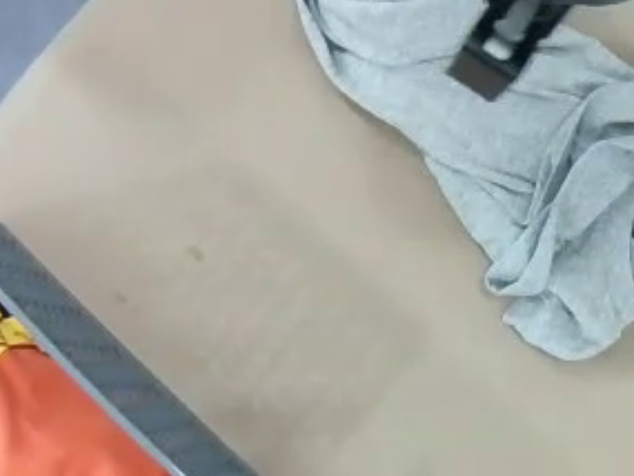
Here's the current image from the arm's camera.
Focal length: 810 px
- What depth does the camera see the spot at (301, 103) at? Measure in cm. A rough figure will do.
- 52 cm or so.
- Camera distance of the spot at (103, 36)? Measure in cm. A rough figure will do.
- Depth: 55 cm.
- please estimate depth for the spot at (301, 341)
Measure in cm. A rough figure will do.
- About 50 cm.
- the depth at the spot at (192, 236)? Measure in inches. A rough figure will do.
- Approximately 20 in.
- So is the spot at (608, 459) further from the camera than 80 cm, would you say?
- no
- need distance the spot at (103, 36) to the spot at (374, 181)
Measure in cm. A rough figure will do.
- About 22 cm apart.
